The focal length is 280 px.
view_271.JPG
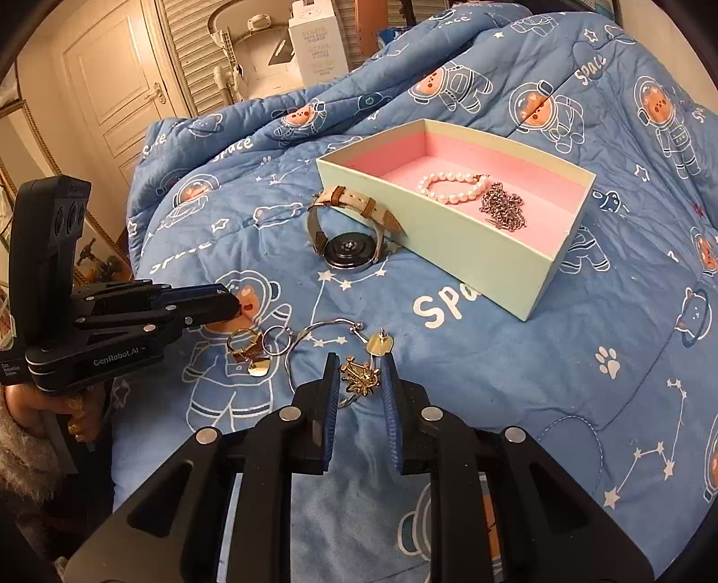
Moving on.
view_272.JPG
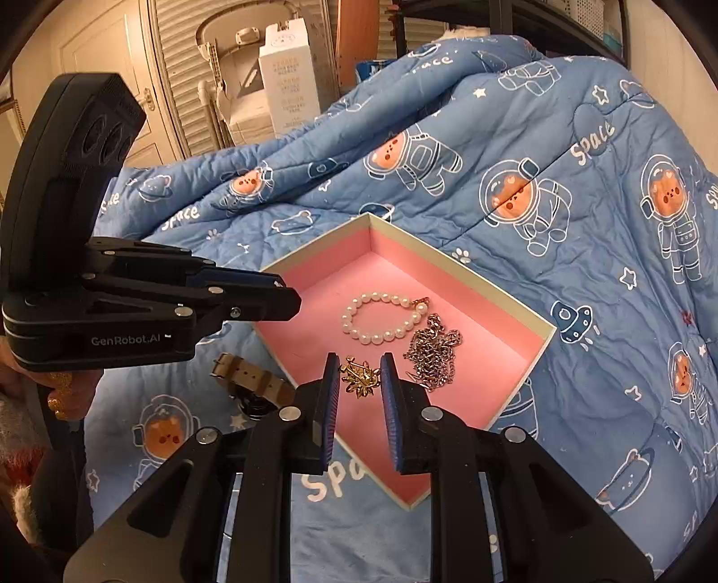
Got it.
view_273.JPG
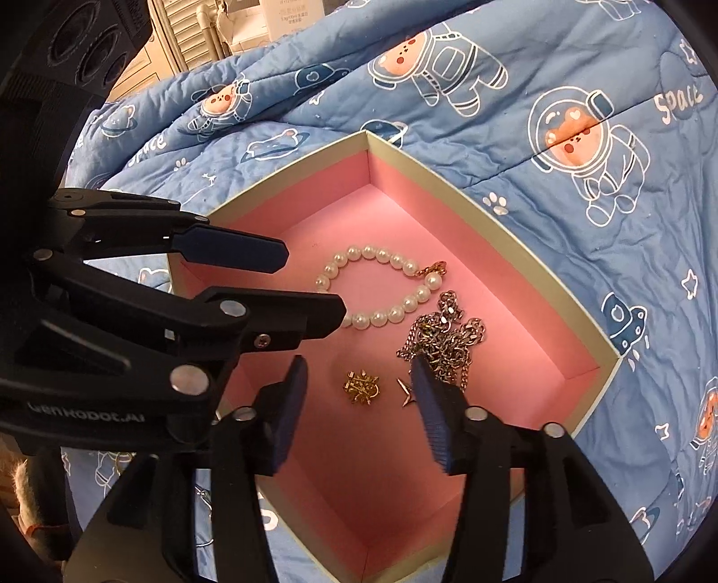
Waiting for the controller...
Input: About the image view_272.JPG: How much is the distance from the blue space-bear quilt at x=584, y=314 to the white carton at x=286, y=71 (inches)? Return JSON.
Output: {"answer_in": 26}
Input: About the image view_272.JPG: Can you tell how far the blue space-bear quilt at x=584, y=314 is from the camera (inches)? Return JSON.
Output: {"answer_in": 8}
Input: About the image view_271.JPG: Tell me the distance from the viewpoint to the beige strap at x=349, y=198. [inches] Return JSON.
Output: {"answer_in": 7}
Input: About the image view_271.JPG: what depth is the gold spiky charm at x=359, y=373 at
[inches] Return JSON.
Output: {"answer_in": 5}
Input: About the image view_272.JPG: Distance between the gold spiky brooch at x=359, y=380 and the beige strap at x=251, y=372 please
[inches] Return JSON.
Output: {"answer_in": 3}
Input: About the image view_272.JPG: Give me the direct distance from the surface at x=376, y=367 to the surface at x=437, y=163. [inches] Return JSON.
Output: {"answer_in": 8}
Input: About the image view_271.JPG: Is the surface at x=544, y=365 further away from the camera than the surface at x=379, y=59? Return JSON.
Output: {"answer": false}
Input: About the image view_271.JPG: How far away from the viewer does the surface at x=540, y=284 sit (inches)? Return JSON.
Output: {"answer_in": 5}
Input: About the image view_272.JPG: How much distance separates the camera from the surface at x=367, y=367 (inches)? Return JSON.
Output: {"answer_in": 8}
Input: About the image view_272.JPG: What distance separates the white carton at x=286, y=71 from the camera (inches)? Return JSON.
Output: {"answer_in": 17}
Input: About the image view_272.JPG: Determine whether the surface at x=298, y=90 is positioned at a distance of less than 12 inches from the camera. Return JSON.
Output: {"answer": false}
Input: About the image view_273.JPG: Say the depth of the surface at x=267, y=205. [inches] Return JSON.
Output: {"answer_in": 6}
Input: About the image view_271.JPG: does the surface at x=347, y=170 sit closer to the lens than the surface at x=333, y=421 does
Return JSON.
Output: {"answer": false}
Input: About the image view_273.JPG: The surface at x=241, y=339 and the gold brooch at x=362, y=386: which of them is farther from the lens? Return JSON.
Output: {"answer": "gold brooch at x=362, y=386"}
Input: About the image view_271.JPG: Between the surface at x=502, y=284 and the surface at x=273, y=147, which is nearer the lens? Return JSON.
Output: {"answer": "surface at x=502, y=284"}
